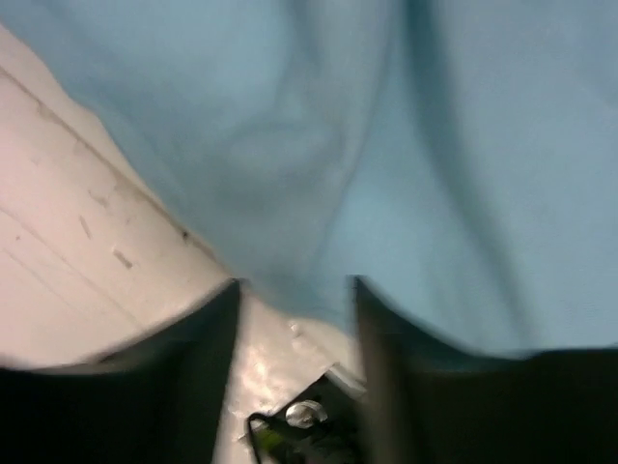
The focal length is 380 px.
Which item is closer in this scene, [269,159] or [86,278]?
[269,159]

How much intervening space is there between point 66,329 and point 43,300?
31mm

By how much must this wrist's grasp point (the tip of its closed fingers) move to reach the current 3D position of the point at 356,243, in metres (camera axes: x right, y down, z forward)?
(0.035, -0.014, 0.099)

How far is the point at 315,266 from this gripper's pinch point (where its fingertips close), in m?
0.11

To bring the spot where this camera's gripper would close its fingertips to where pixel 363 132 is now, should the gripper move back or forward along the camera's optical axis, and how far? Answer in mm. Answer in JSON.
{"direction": "forward", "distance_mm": 75}

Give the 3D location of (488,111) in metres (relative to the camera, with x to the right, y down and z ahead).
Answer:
(0.097, -0.067, 0.207)

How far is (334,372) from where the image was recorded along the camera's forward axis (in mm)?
293

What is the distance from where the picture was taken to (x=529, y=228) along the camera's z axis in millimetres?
223

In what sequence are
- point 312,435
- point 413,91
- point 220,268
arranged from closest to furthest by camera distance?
1. point 413,91
2. point 220,268
3. point 312,435

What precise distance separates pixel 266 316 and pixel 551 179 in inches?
8.05

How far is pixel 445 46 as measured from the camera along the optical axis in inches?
7.91

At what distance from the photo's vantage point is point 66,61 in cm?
24.6

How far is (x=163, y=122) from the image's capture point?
0.25 metres

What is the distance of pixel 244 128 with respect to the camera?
0.773ft

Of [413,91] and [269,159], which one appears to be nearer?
[413,91]

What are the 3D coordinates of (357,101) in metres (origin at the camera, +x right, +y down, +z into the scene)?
(0.027, -0.076, 0.219)

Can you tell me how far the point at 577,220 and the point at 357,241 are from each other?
12.6 cm

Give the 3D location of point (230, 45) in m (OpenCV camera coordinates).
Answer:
(-0.047, -0.109, 0.220)

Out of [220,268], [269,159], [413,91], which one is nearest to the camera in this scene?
[413,91]

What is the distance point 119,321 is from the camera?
31.3cm

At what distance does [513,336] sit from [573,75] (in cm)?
15.9

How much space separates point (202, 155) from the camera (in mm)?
249

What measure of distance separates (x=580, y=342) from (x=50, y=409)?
0.29 m

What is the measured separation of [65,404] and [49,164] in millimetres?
294

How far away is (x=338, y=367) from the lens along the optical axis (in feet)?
0.95

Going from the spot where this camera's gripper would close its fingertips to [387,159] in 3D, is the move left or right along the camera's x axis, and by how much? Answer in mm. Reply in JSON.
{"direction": "right", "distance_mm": 51}

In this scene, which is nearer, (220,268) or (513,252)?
(513,252)
